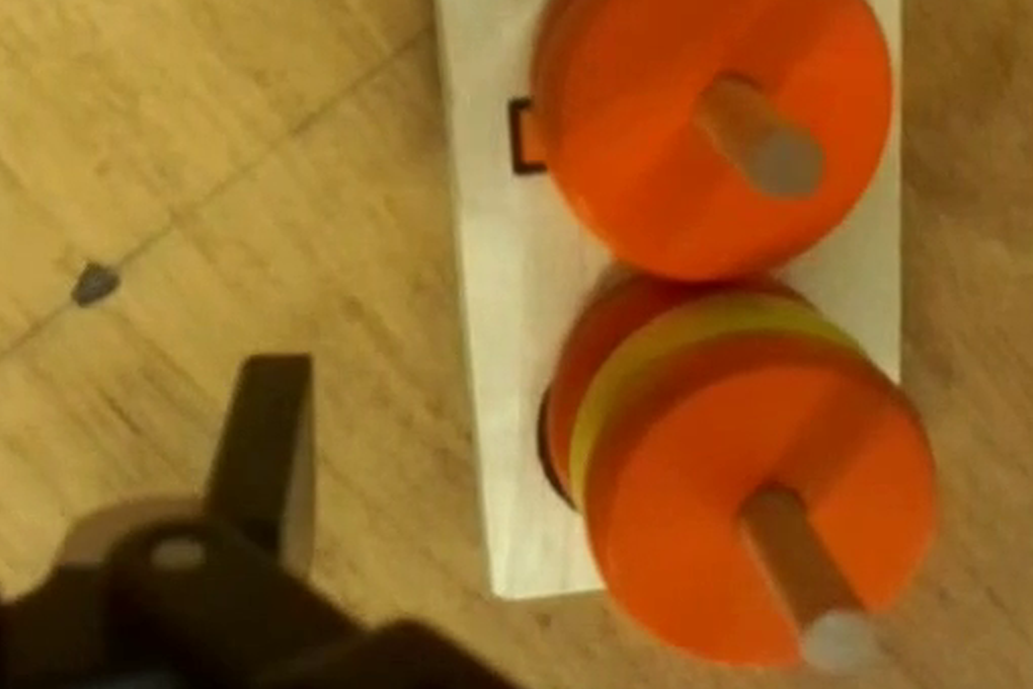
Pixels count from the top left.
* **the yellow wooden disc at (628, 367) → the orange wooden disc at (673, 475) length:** 1.4 cm
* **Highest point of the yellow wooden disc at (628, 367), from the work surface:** 3.3 cm
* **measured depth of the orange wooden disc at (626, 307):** 17.2 cm
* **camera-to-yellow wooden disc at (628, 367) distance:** 16.0 cm
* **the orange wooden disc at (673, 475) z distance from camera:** 15.1 cm
